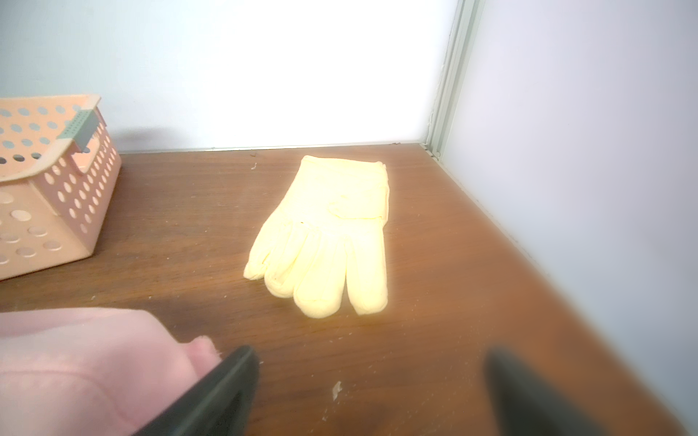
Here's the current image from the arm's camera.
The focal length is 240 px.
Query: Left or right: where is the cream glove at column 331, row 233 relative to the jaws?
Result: Left
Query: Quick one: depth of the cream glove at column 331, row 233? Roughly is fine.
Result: 0.27 meters
